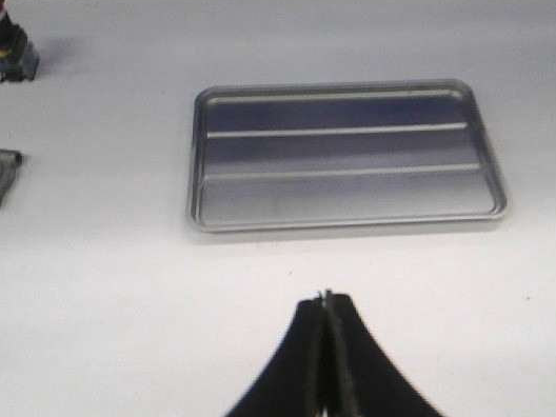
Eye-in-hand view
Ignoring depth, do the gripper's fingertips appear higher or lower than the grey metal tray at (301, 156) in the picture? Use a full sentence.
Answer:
The gripper's fingertips are lower in the picture.
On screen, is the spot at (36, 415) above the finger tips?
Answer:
No.
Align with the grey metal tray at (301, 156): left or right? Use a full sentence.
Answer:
To line up with the grey metal tray at (301, 156), the gripper must shift left.
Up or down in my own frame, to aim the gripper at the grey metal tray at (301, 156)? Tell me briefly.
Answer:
Move the gripper down.
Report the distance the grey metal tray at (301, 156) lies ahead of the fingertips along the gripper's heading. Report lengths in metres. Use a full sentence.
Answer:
In the pointing direction, the distance still to close between the jaws and the grey metal tray at (301, 156) is 0.296 metres.
